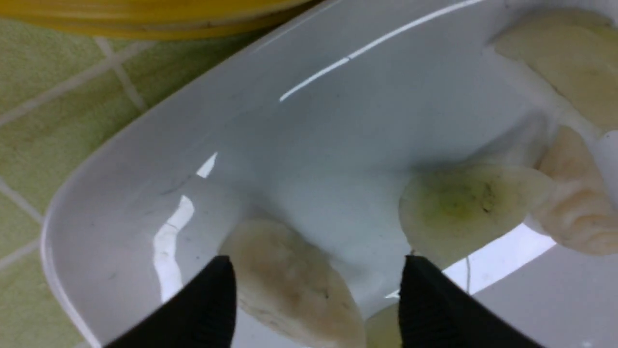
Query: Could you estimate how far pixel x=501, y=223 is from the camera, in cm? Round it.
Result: About 15 cm from the camera.
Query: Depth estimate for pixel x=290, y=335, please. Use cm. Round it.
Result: 14 cm from the camera.
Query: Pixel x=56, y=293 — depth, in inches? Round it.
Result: About 5 in.
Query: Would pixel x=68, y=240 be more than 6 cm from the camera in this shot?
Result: yes
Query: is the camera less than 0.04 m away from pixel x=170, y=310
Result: no
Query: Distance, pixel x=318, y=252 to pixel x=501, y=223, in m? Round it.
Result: Around 0.06 m, point to point.
